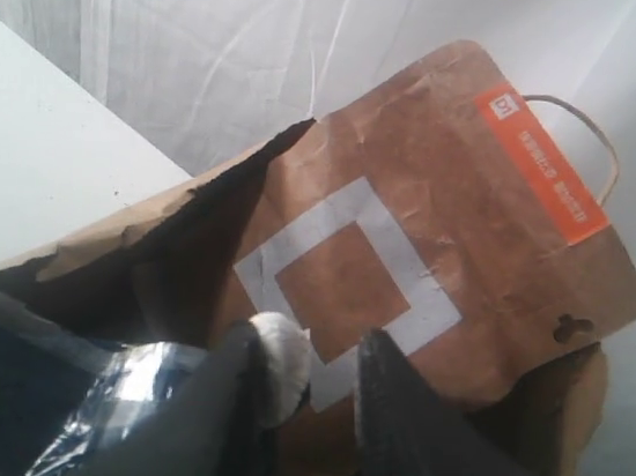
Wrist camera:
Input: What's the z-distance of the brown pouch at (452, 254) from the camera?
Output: 8.4 inches.
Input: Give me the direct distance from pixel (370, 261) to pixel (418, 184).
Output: 1.4 inches.
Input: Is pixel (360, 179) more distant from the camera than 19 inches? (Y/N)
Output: N.
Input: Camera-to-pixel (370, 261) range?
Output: 8.5 inches.
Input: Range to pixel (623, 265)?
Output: 7.9 inches.
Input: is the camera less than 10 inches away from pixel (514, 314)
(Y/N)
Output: Y.
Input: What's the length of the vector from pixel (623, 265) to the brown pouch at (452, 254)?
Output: 2.2 inches.
